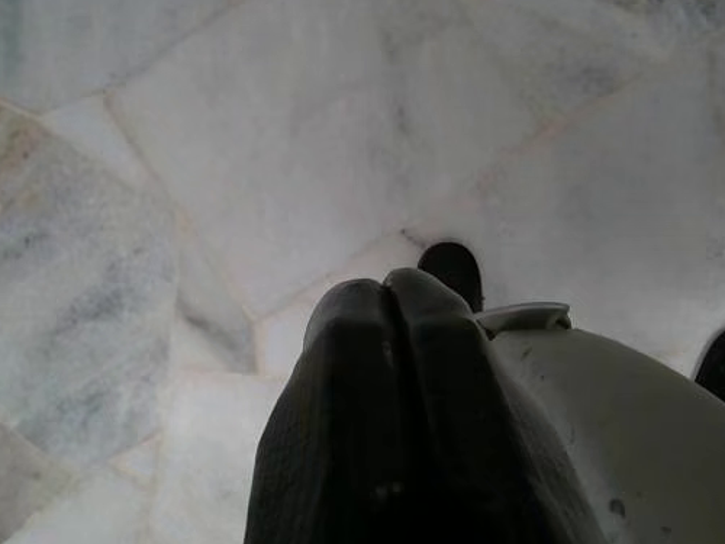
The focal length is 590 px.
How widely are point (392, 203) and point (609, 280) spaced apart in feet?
0.794

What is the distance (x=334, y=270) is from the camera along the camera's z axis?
0.643 metres

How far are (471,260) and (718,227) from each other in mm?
256

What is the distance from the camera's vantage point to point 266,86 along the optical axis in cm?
63.6

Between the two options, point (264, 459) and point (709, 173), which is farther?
point (709, 173)

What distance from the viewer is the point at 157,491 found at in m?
0.669

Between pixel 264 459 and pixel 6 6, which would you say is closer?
pixel 264 459

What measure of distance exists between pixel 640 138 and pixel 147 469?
2.135 ft

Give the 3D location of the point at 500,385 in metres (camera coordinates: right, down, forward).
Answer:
(0.015, 0.013, 0.066)

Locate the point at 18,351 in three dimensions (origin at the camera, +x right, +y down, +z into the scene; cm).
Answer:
(-40.4, 9.4, 67.2)

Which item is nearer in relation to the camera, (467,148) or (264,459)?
(264,459)

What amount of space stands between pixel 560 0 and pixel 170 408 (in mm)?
614

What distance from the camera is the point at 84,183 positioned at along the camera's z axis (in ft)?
2.152

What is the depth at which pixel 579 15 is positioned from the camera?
2.016ft

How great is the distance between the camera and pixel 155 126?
2.121ft

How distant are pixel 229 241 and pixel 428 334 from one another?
60.0cm

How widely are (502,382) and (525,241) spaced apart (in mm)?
583

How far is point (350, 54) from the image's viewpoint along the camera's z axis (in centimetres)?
62.9

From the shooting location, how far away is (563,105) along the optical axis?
618mm

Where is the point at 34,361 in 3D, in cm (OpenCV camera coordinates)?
(-38.4, 10.5, 67.1)

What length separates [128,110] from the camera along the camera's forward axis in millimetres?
647
